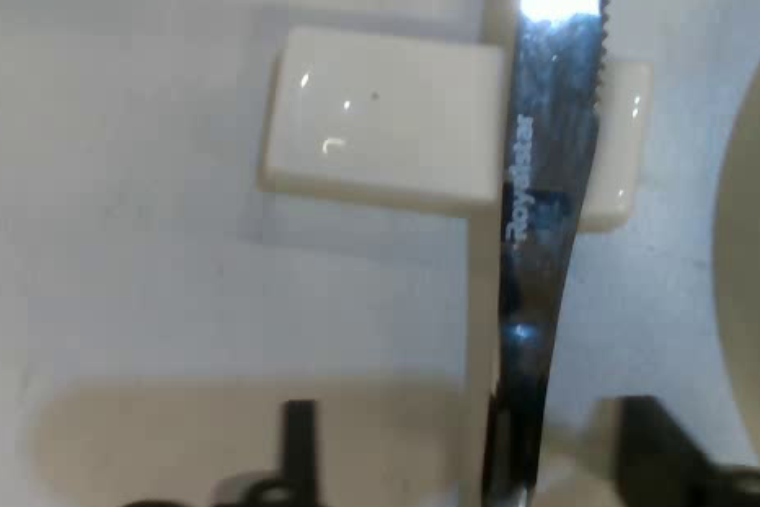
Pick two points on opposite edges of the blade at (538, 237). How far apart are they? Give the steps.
True size: about 1.4 cm
Edge pixels: (501, 234), (573, 241)
Size in the image = sqrt((573 - 501)^2 + (241 - 234)^2) = 72 px
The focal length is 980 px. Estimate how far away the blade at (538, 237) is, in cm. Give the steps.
Depth = focal length * true size / size in the image = 980 * 1.4 / 72 = 19.1 cm
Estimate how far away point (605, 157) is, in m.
0.191
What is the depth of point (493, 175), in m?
0.194
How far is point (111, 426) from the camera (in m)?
0.218
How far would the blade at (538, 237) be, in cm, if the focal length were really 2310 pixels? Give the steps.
Depth = focal length * true size / size in the image = 2310 * 1.4 / 72 = 44.9 cm
